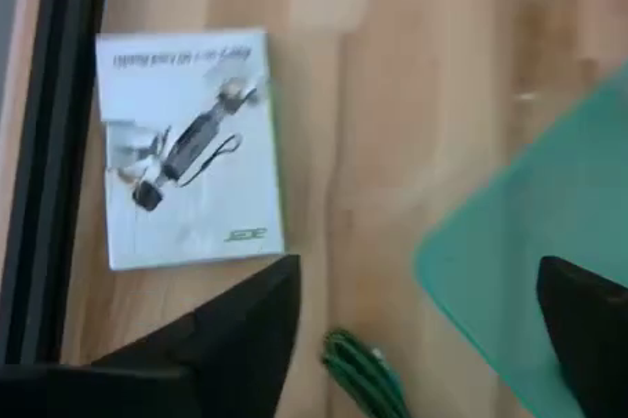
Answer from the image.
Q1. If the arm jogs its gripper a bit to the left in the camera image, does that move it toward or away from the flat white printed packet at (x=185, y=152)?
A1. toward

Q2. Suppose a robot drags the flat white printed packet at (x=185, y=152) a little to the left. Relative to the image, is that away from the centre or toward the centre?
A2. away from the centre

